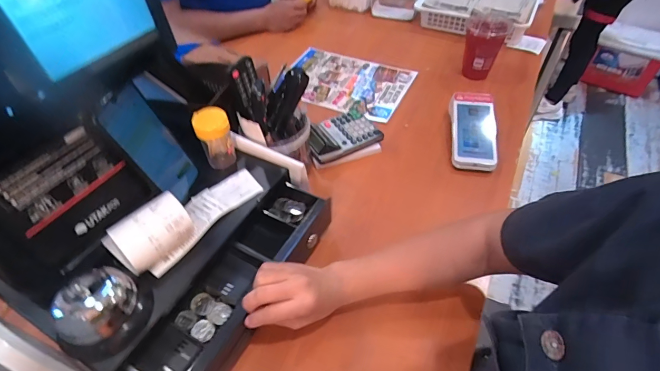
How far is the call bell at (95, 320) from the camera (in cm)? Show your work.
Edge pixels: (49, 312), (152, 312)
Physical span: about 11.0 cm
Span in pixels = 152 - 49 = 103 px
Focal length: about 370 px
Distance = focal length * physical span / span in pixels = 370 * 11.0 / 103 = 39.5 cm
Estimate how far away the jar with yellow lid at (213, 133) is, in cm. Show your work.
Edge pixels: (204, 107), (228, 167)
Physical span: about 9.4 cm
Span in pixels = sqrt((228 - 204)^2 + (167 - 107)^2) = 65 px
Distance = focal length * physical span / span in pixels = 370 * 9.4 / 65 = 53.5 cm
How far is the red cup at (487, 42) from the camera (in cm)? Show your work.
Edge pixels: (497, 13), (465, 77)
Physical span: about 15.6 cm
Span in pixels = sqrt((497 - 465)^2 + (77 - 13)^2) = 72 px
Distance = focal length * physical span / span in pixels = 370 * 15.6 / 72 = 80.2 cm
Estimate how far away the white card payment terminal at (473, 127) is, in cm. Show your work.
Edge pixels: (472, 92), (474, 170)
Physical span: about 14.6 cm
Span in pixels = sqrt((474 - 472)^2 + (170 - 92)^2) = 78 px
Distance = focal length * physical span / span in pixels = 370 * 14.6 / 78 = 69.3 cm
